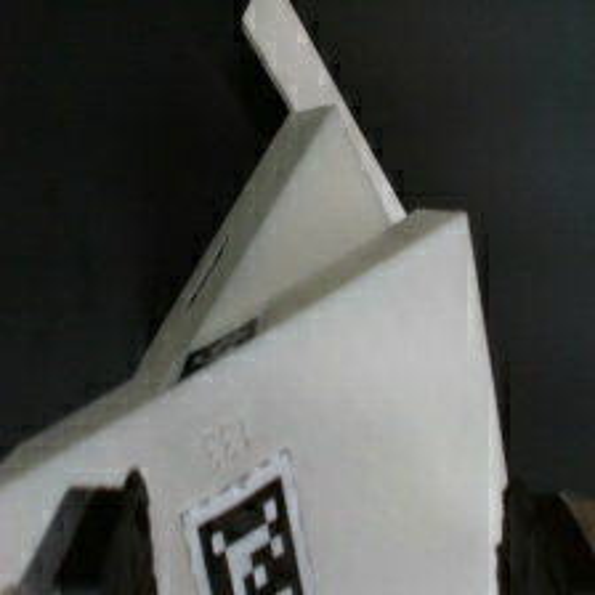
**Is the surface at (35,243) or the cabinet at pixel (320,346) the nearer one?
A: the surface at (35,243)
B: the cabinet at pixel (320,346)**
B

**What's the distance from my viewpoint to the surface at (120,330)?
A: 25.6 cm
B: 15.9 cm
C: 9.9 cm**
A

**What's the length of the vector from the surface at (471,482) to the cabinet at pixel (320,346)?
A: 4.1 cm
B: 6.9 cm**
A

